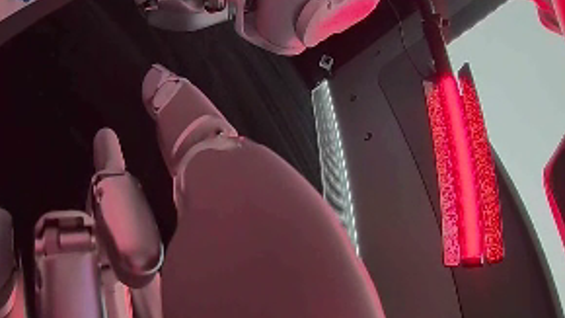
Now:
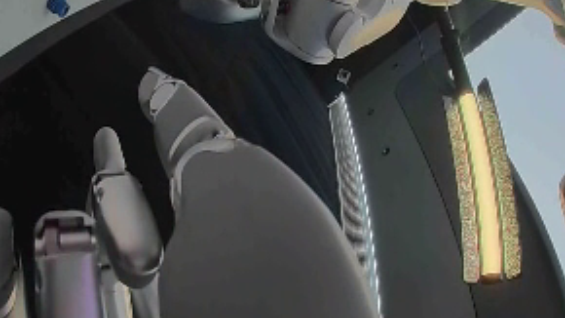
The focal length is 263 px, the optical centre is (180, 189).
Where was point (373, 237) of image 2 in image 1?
[355, 222]
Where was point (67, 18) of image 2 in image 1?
[33, 3]
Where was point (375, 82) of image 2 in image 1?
[357, 69]
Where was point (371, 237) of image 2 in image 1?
[353, 222]
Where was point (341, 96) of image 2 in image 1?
[324, 82]
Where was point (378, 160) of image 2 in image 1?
[361, 146]
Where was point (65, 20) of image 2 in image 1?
[31, 5]
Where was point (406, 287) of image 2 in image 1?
[388, 271]
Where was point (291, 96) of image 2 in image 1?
[272, 82]
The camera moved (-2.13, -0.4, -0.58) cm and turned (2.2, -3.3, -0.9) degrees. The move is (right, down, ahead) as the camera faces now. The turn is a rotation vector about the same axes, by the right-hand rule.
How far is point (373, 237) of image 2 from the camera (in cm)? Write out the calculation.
In image 1: (355, 222)
Lens distortion: too large to triangulate
Estimated depth ≈ 137.0 cm
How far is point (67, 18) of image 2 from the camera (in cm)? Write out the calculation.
In image 1: (33, 3)
Lens distortion: too large to triangulate
Estimated depth ≈ 32.3 cm
